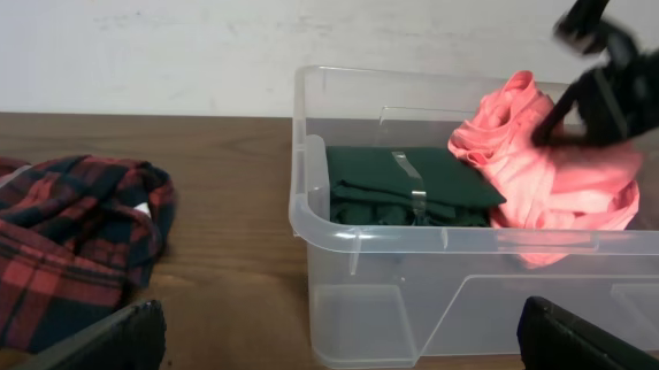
Q: Can you tell how far the point at (357, 364) is from the camera (mm)?
A: In camera coordinates, the point at (357, 364) has a depth of 261 millimeters.
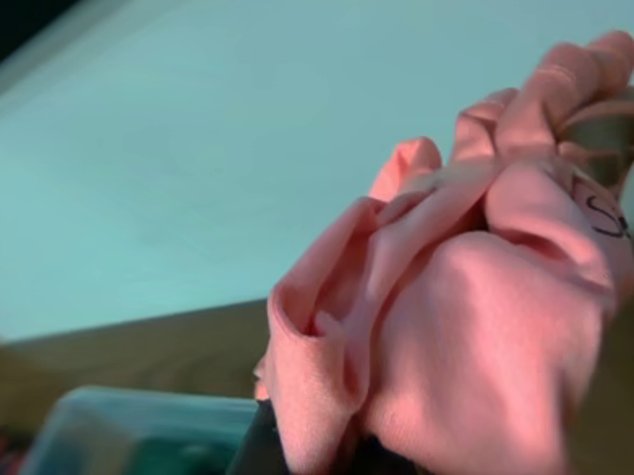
Q: Can you tell how far the point at (151, 10) is from the camera (mm)?
A: In camera coordinates, the point at (151, 10) has a depth of 392 millimeters.
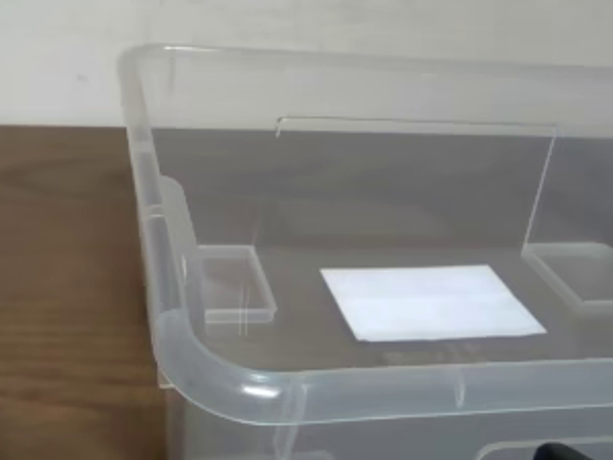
Q: Can you tell how far the point at (23, 72) is from the camera (mm)?
A: In camera coordinates, the point at (23, 72) has a depth of 548 millimeters.
